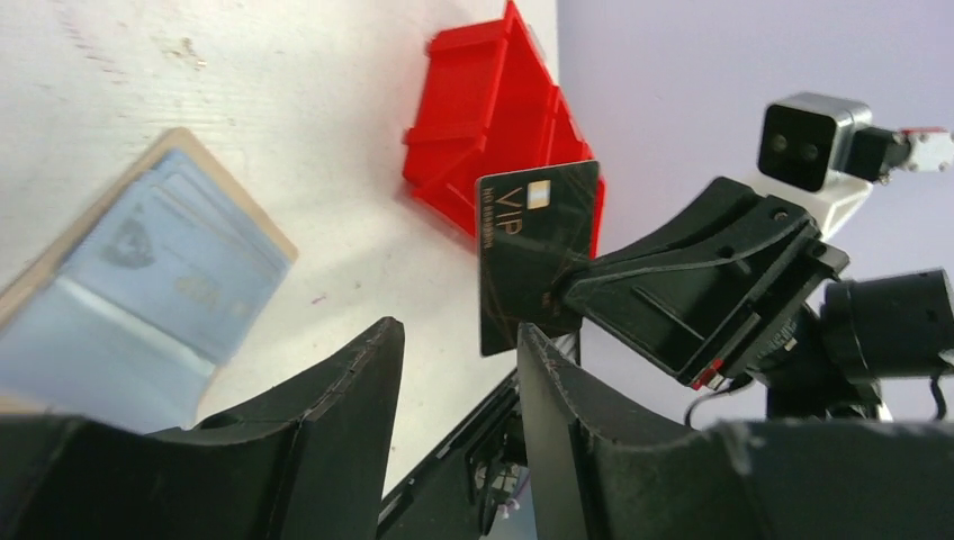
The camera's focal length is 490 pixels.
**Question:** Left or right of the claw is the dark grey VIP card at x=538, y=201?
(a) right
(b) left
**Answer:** a

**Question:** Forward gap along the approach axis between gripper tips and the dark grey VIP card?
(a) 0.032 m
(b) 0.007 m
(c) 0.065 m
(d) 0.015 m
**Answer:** c

